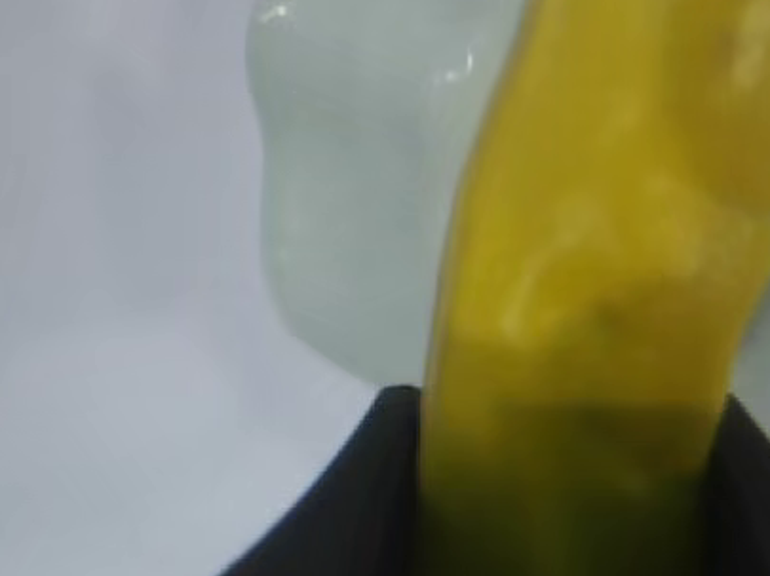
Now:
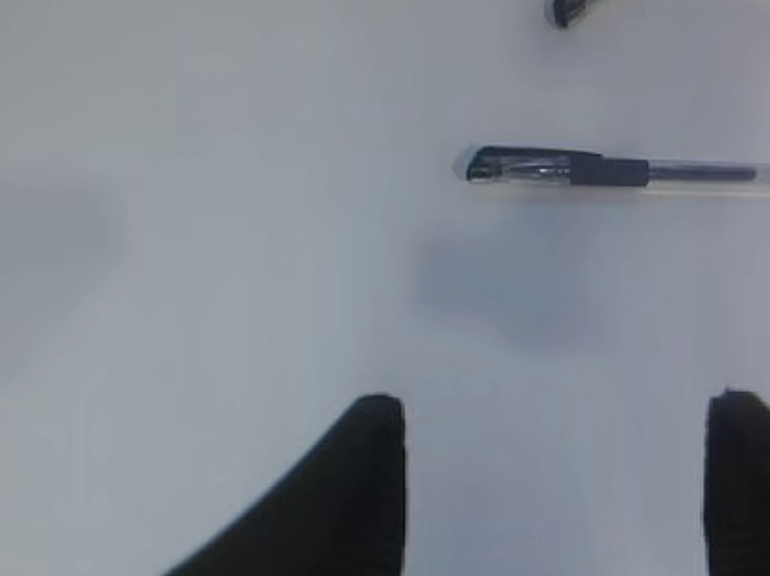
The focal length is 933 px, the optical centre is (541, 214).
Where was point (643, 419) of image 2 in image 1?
out of view
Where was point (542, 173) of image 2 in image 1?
out of view
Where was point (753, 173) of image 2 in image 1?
out of view
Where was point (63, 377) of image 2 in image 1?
out of view
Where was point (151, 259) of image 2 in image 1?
out of view
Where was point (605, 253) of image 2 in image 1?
out of view
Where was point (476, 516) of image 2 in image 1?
out of view
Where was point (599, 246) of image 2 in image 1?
out of view
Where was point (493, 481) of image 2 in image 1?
out of view
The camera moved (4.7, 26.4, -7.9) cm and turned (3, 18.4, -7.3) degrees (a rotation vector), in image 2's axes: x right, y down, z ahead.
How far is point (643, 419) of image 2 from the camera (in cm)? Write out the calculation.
Match in image 1: out of view, so can't triangulate
Depth by eye ≈ 33.1 cm
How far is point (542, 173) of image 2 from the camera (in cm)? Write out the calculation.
Match in image 1: out of view, so can't triangulate
Depth by eye ≈ 33.3 cm
